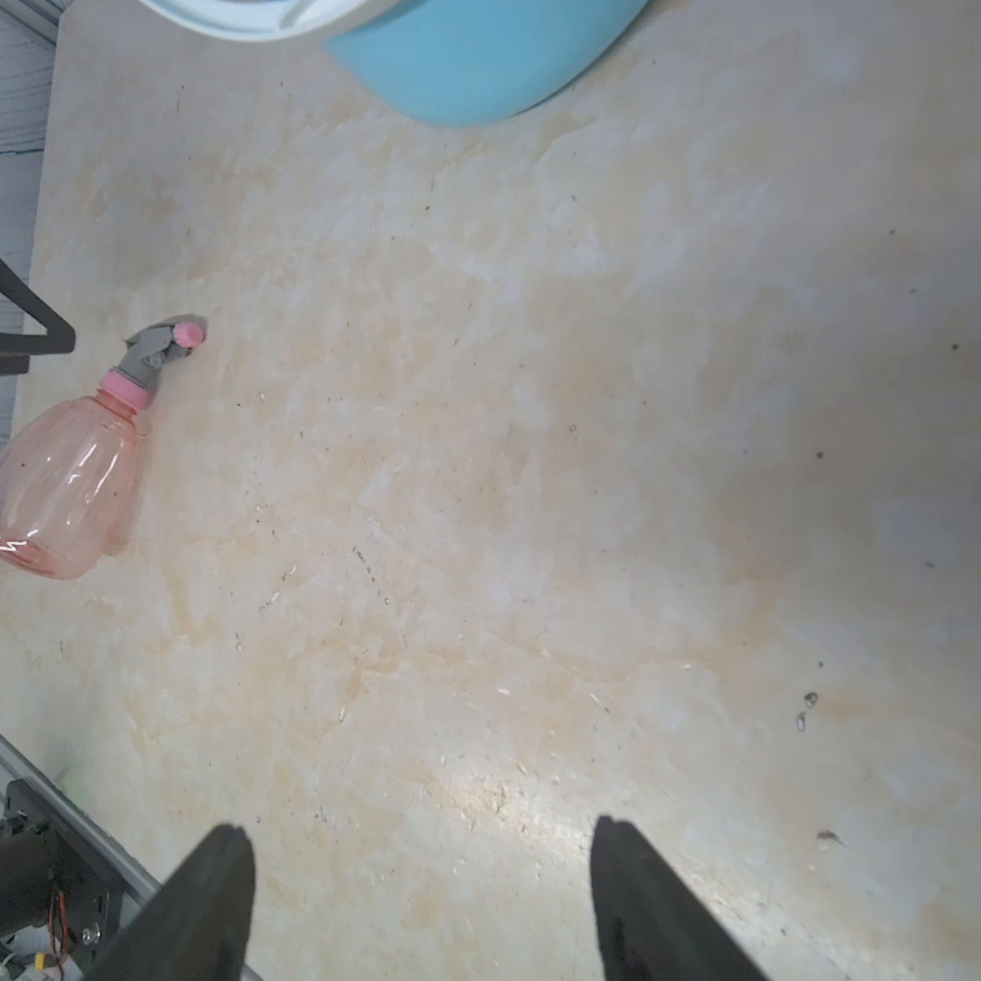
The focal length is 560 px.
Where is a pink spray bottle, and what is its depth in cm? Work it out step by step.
Location: (53, 496)
Endpoints: (6, 561), (195, 320)
Apparent span = sqrt((195 - 6)^2 + (561 - 320)^2) = 306 px
Physical span ≈ 19.5 cm
Distance from the camera = focal length * physical span / apparent span = 560 * 19.5 / 306 = 35.7 cm
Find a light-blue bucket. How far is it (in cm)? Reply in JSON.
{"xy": [470, 49], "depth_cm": 19.0}
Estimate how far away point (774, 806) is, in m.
0.170
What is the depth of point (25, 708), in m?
0.514
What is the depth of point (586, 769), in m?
0.205
